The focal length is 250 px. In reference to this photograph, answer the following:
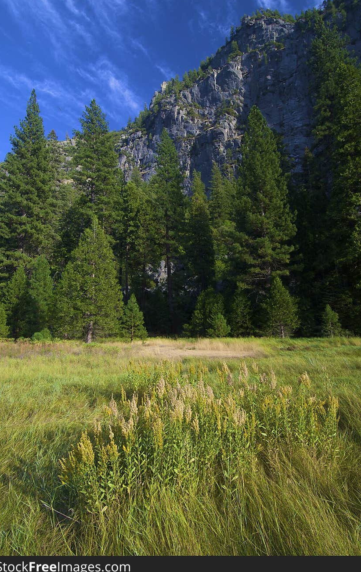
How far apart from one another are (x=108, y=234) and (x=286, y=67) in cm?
8461

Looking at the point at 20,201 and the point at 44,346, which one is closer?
the point at 44,346

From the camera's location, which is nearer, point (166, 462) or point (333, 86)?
point (166, 462)

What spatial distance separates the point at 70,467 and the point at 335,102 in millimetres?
25179

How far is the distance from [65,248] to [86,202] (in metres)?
5.88

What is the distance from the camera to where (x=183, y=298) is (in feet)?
90.2

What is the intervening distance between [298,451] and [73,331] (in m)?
16.3

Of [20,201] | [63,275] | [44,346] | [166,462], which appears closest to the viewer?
[166,462]

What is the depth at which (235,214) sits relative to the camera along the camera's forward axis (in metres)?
20.2

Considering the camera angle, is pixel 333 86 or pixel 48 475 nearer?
pixel 48 475

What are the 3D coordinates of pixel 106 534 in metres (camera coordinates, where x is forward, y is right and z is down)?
(1.61, -0.46, 1.56)

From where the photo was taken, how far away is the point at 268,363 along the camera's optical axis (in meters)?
7.57

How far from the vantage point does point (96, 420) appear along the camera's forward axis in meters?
3.51

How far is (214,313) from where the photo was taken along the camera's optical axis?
1913 centimetres

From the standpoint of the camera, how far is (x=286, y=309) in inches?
620

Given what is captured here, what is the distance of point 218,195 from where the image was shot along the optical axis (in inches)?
1460

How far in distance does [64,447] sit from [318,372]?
18.3 feet

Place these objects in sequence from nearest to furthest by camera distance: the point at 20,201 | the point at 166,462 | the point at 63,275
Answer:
the point at 166,462
the point at 63,275
the point at 20,201

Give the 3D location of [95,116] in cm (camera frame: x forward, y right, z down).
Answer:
(2715, -936, -1874)

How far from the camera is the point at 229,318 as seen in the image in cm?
1871

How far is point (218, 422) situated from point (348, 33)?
93095 mm
